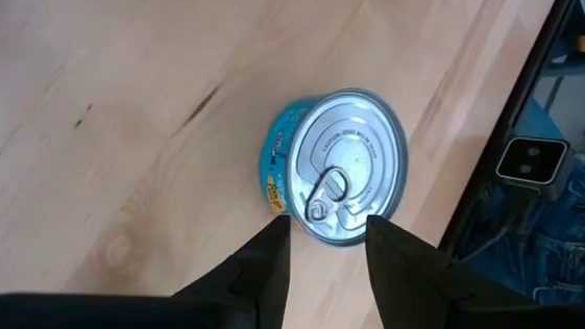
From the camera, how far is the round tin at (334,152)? 178 millimeters
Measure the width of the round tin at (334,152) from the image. 87 millimeters
